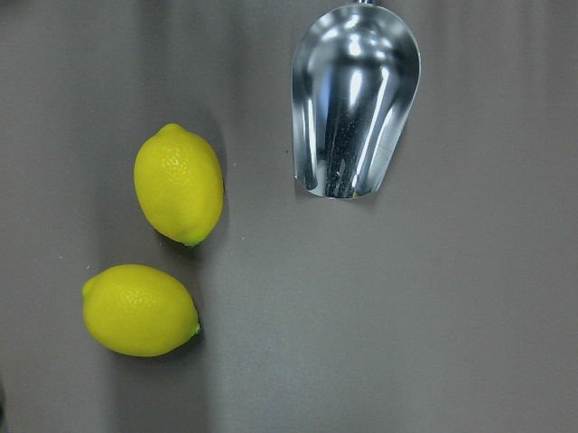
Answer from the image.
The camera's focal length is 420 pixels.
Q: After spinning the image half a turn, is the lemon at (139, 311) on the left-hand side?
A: No
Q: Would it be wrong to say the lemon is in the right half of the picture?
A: Yes
